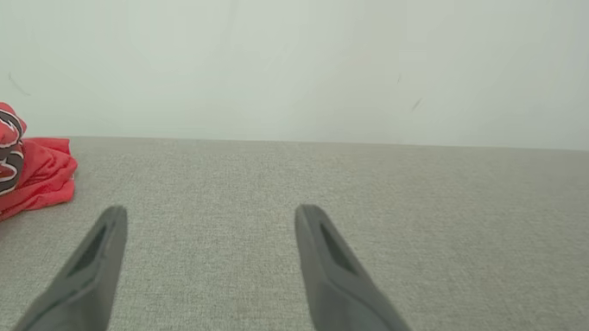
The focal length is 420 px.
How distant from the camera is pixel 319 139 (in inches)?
26.06

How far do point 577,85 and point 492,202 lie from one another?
41.1 centimetres

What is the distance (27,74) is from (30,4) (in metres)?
0.10

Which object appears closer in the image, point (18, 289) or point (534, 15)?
point (18, 289)

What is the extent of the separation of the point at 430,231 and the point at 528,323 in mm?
87

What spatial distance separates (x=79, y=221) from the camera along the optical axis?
291 mm

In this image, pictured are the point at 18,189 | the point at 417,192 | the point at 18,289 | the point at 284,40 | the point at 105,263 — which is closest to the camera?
the point at 105,263

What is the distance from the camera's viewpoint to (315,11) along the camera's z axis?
23.16 inches

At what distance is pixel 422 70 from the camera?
2.106ft

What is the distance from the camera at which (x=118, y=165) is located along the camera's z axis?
38.2 cm

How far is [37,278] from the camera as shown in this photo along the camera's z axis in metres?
0.23

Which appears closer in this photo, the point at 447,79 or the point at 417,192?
the point at 417,192

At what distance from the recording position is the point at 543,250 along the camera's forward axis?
0.32 m

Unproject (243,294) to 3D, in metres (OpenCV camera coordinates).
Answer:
(-0.029, 0.078, 0.244)

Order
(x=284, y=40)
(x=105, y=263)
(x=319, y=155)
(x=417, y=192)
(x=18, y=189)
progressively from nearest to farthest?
(x=105, y=263), (x=18, y=189), (x=417, y=192), (x=319, y=155), (x=284, y=40)

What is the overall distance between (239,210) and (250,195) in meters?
0.02

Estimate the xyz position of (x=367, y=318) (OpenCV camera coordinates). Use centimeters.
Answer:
(1.3, 2.7, 7.6)

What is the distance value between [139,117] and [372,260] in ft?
1.47

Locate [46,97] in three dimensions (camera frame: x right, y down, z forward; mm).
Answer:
(-366, -106, 572)

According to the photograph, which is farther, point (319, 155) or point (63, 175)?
point (319, 155)

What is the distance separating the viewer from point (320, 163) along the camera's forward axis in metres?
0.42

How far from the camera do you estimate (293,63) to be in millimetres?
611

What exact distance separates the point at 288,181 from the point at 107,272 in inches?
11.56
